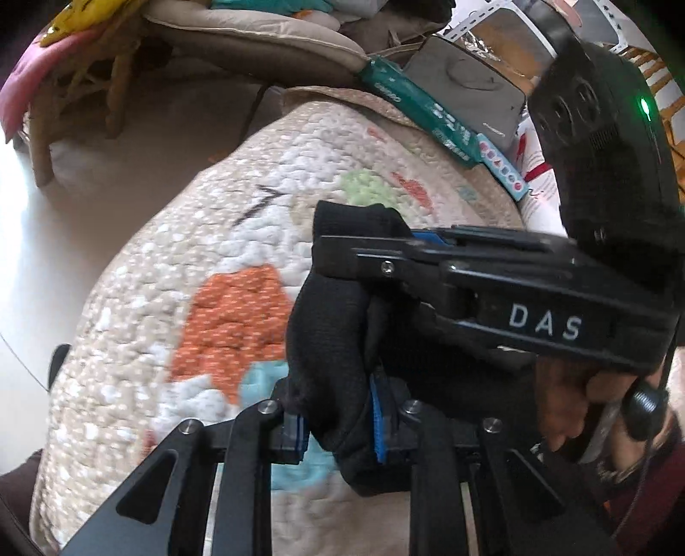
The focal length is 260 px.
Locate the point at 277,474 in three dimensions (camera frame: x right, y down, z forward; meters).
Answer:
(-0.034, 0.103, 0.114)

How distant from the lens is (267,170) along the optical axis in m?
0.231

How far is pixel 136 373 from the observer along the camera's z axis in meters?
0.108

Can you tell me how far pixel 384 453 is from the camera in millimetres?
66

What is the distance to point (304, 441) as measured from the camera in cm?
7.4

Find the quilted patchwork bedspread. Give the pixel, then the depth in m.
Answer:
[180,265], 0.154 m

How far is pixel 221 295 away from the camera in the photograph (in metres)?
0.152

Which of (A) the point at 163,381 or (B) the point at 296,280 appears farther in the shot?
(B) the point at 296,280

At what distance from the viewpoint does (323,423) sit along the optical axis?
9.4cm

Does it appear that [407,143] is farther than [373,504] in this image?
Yes

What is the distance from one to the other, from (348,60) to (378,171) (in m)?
0.280

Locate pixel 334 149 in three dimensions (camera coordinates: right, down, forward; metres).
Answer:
(-0.007, -0.174, 0.300)

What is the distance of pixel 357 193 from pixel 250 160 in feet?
0.395

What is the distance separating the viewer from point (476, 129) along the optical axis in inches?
22.11

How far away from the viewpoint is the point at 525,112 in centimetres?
54.0

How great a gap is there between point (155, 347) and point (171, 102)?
965mm

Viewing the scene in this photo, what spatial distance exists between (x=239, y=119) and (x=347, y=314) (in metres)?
0.982

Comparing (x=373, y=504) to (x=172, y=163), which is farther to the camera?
(x=172, y=163)
